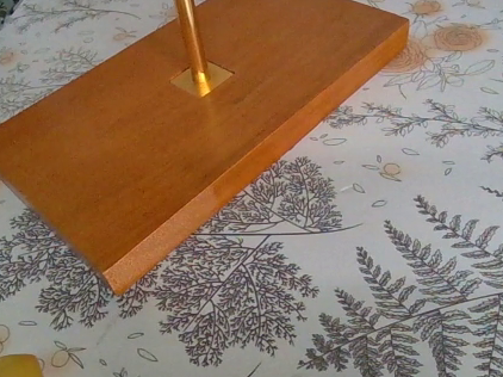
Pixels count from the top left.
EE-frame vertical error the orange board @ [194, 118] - up 1.1 centimetres
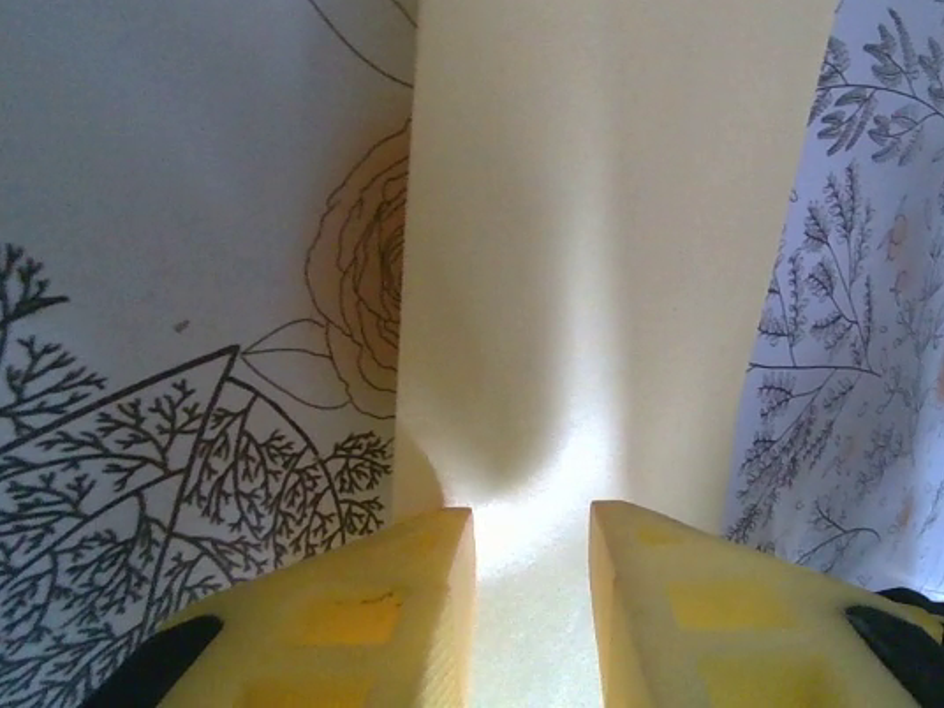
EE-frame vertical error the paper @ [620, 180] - up 3.9 centimetres
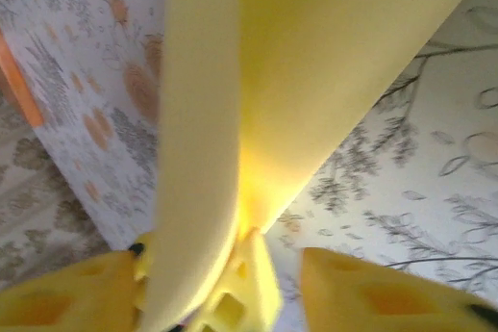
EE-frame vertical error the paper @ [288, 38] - up 5.0 centimetres
